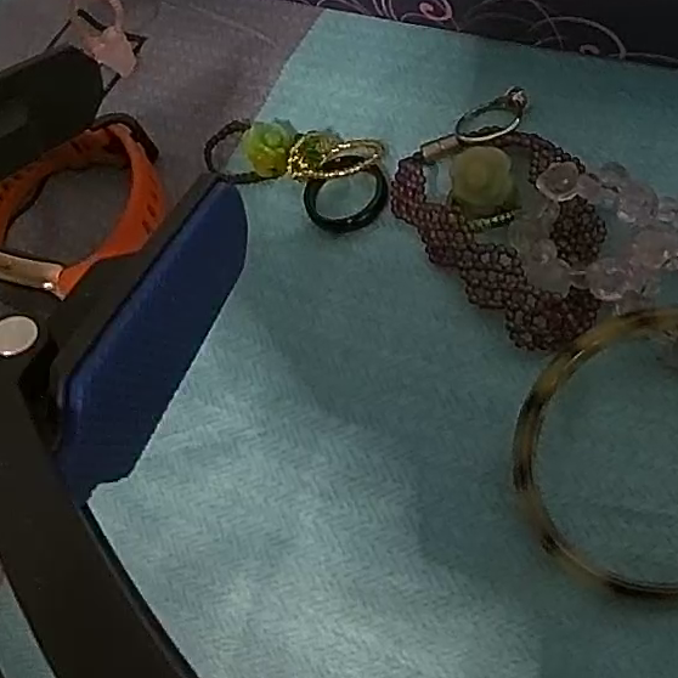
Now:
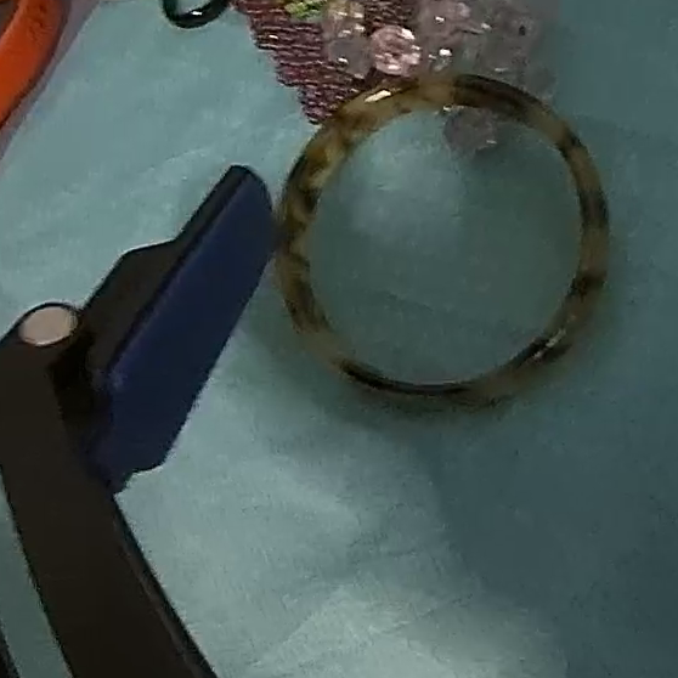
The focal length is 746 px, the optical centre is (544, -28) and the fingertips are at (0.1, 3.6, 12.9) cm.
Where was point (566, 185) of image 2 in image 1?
out of view
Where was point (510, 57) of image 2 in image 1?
out of view
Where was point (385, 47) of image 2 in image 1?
[608, 278]
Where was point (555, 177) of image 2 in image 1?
out of view
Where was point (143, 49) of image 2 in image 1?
[288, 251]
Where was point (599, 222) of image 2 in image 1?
out of view
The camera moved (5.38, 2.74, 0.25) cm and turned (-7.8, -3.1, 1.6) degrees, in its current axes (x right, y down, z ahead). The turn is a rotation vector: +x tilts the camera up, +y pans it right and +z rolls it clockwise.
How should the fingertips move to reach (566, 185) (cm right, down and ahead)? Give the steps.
Match in image 1: out of view, so can't triangulate
Estimated depth: about 13.5 cm
Right of the camera = (x - centre x) * depth / focal length = (566 - 544) * 13.5 / 746 = 0.4 cm
Down from the camera = (y - centre y) * depth / focal length = (185 - (-28)) * 13.5 / 746 = 3.9 cm
From the fingertips = (right, down, depth) - fingertips = (0.4, 3.9, 13.5) - (0.1, 3.6, 12.9) = (0.3, 0.3, 0.6) cm
Between the fingers? yes
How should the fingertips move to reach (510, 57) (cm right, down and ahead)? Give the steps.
Match in image 1: out of view, so can't triangulate
Estimated depth: about 14.7 cm
Right of the camera = (x - centre x) * depth / focal length = (510 - 544) * 14.7 / 746 = -0.7 cm
Down from the camera = (y - centre y) * depth / focal length = (57 - (-28)) * 14.7 / 746 = 1.7 cm
From the fingertips = (right, down, depth) - fingertips = (-0.7, 1.7, 14.7) - (0.1, 3.6, 12.9) = (-0.8, -1.9, 1.8) cm
Between the fingers? no
